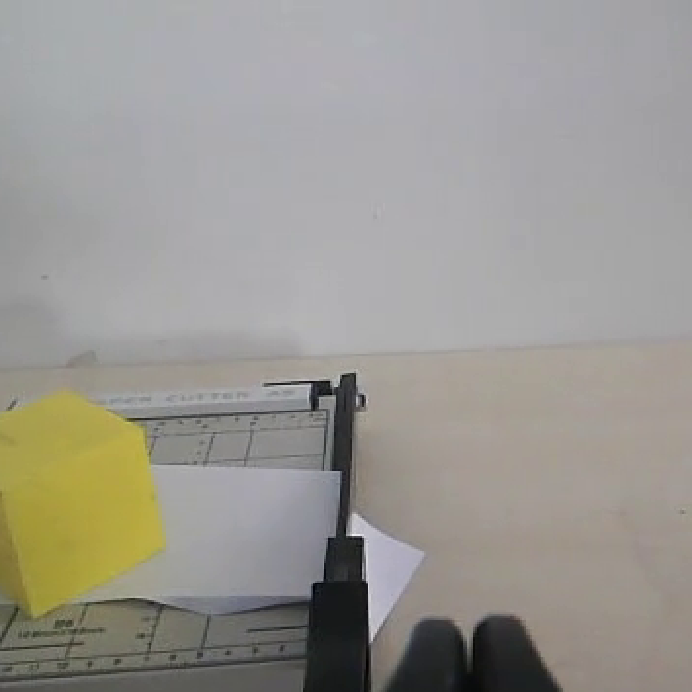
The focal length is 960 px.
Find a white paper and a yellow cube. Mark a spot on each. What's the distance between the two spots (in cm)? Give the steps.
White paper: at (247, 528), depth ≈ 44.6 cm
Yellow cube: at (45, 483), depth ≈ 37.9 cm
Gap across the image ≈ 6.8 cm
Depth gap = 44.6 - 37.9 = 6.7 cm
Distance = √(gap across the image² + depth gap²) = √(6.8² + 6.7²) = 9.5 cm
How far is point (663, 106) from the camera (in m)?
0.628
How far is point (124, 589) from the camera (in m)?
0.408
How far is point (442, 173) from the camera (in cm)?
64.3
